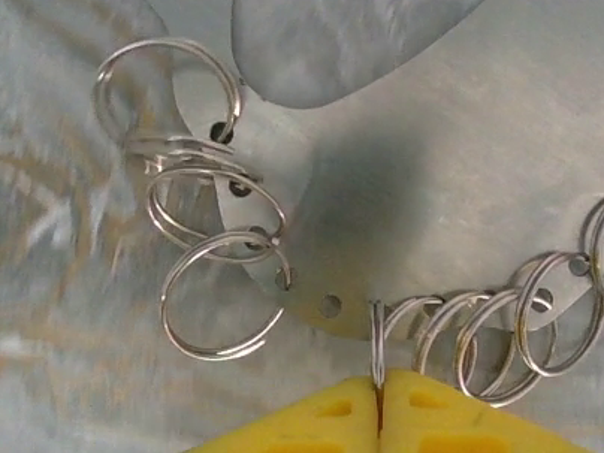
- distance from camera to the point at (556,59)?
1) 1.0 in 2) 2.0 in 3) 8.5 in 4) 4.1 in
- 4
- distance from camera to the point at (159,371)?
1) 4.4 in 2) 0.9 in 3) 2.0 in 4) 9.7 in
- 1
- distance from camera to the point at (84,274)?
1) 4.4 in 2) 2.4 in 3) 1.3 in
- 1
- distance from camera to the point at (422,343)?
1) 2.2 in 2) 4.3 in 3) 0.6 in 4) 1.2 in
- 2
- distance from camera to the point at (97,78)?
1) 2.9 in 2) 4.3 in
- 2
- distance from camera to the point at (314,85)?
1) 4.2 in 2) 6.0 in 3) 12.0 in 4) 8.5 in
- 1
